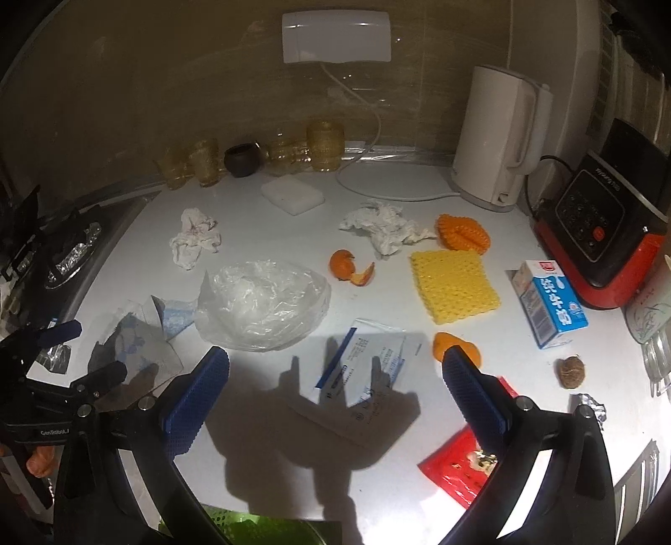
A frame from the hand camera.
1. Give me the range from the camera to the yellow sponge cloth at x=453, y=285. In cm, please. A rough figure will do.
27 cm.
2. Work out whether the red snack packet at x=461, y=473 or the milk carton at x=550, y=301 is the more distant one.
That would be the milk carton.
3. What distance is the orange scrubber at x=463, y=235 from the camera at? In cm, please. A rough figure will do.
The camera is 30 cm from the orange scrubber at x=463, y=235.
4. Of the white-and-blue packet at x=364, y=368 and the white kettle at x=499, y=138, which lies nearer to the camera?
That's the white-and-blue packet.
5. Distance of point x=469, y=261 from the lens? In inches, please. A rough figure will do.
Somewhere near 11 in.
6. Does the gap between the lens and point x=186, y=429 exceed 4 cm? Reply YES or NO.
YES
